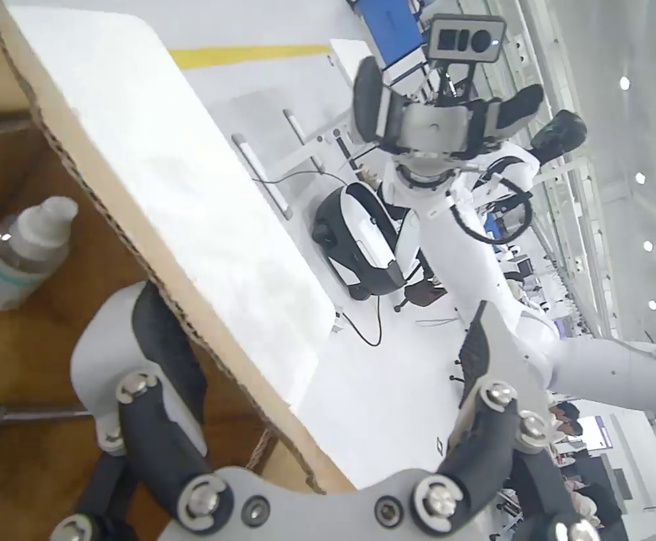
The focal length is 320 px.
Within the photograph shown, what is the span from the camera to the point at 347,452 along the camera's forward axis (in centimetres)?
146.4

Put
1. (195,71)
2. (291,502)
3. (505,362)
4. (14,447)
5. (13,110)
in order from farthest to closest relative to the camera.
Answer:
(195,71) > (14,447) > (13,110) > (505,362) > (291,502)

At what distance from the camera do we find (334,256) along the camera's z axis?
1.823 metres

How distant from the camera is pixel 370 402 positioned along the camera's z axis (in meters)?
1.755

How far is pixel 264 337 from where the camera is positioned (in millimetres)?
467

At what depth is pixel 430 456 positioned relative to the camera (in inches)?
86.80

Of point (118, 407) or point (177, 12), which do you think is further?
point (177, 12)

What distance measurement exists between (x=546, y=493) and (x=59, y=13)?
57.4 cm

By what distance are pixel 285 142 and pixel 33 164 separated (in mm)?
2026

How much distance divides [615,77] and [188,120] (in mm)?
7193

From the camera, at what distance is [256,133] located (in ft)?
6.037

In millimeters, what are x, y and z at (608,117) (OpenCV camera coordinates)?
(4707, -2590, 5203)

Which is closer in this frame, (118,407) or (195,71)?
(118,407)

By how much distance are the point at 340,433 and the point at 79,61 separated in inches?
61.41

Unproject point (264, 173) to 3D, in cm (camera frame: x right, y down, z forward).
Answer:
(-34.1, -51.8, 170.9)

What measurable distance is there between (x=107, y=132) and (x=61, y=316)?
0.725ft

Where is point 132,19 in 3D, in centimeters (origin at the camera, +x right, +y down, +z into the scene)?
(-28.3, -36.3, 44.5)

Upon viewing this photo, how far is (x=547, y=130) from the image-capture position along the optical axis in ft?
5.120

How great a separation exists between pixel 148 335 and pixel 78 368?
0.018 metres

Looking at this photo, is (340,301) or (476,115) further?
(340,301)

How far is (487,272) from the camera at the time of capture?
0.429 metres

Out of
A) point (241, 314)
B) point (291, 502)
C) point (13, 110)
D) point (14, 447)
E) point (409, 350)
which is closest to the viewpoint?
point (291, 502)

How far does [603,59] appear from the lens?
192.55 inches
